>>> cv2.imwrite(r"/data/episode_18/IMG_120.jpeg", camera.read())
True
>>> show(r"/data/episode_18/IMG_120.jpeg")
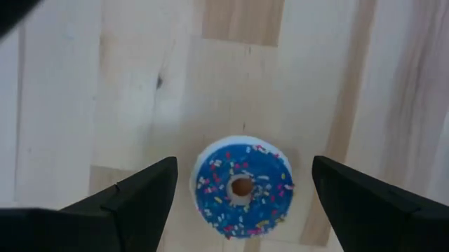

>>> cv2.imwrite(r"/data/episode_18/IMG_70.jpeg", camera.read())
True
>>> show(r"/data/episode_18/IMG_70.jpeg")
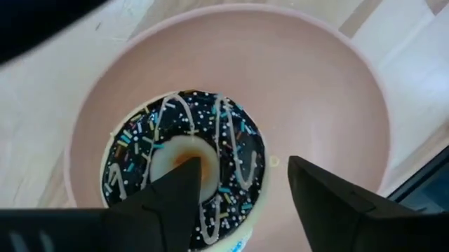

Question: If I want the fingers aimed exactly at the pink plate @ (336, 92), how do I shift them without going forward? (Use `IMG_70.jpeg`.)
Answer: That's 5.9 centimetres to the right and 2.8 centimetres up.

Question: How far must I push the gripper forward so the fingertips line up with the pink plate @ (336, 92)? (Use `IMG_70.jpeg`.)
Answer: Looks like 4.4 centimetres.

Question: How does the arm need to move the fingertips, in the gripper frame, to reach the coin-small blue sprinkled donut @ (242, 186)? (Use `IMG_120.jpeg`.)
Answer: Move 0.3 centimetres to the left, 0.5 centimetres down and 0.8 centimetres back.

